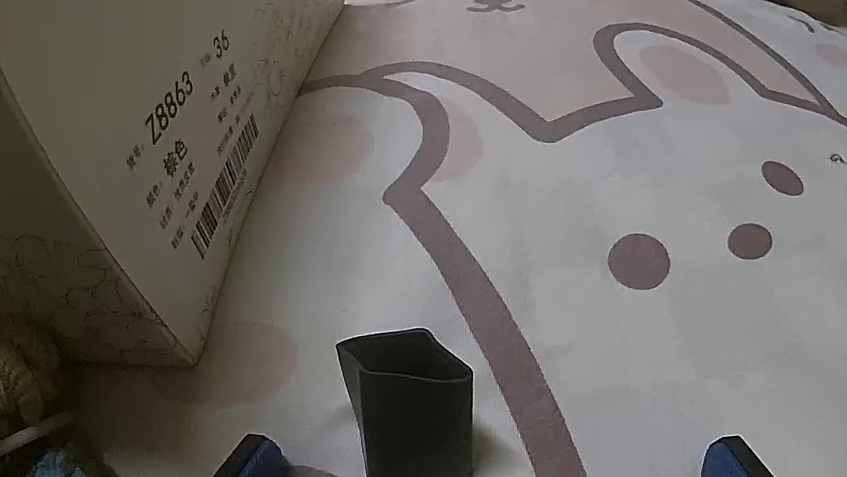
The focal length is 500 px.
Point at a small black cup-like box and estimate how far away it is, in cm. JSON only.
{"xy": [415, 417], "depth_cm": 9.7}
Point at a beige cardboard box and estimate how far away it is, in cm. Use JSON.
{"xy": [113, 130], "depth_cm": 8.0}
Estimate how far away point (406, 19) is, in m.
0.250
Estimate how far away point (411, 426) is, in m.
0.098
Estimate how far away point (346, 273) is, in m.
0.142
